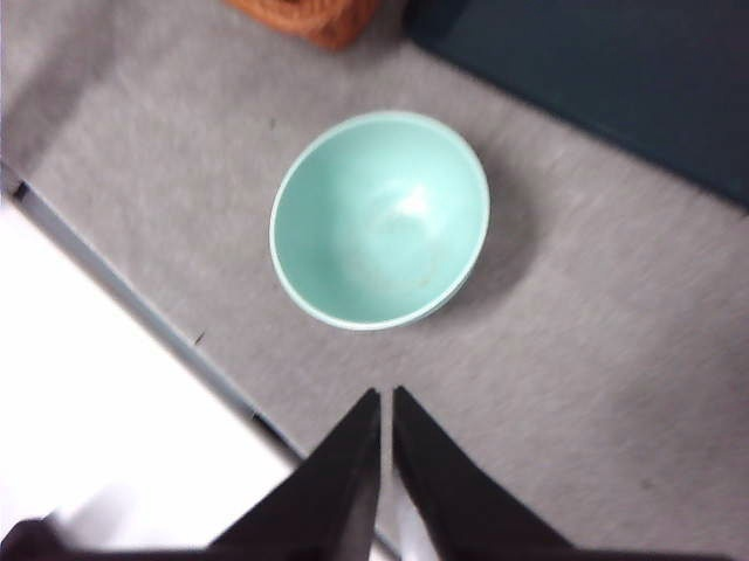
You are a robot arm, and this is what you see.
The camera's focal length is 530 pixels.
What gripper opening do I need for the bowl?
=> About 0.118m.
Need depth of the plate from the camera.
=> About 0.319m.
From the camera, how far is the bowl?
=> About 0.332m.
